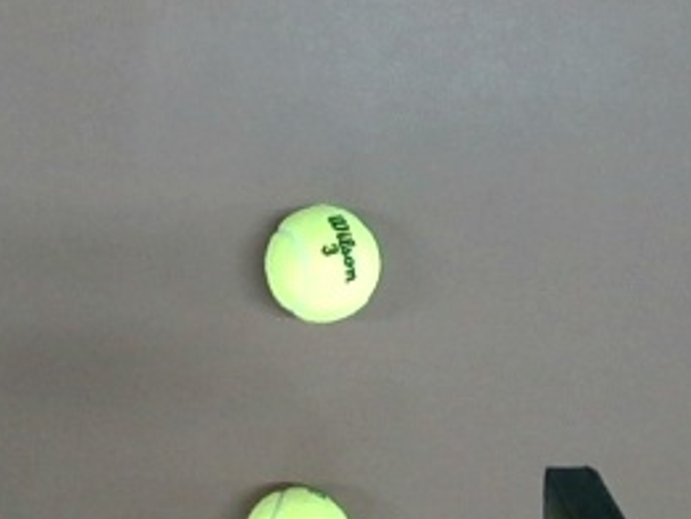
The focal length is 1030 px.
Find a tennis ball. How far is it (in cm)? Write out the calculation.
Location: (324, 255)
Edges: (281, 305), (363, 222)
Span in pixels = sqrt((363 - 281)^2 + (305 - 222)^2) = 117 px
Physical span ≈ 6.8 cm
Depth = focal length * physical span / span in pixels = 1030 * 6.8 / 117 = 59.9 cm
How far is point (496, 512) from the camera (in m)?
0.652
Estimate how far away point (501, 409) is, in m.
0.651
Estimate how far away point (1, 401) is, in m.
0.633
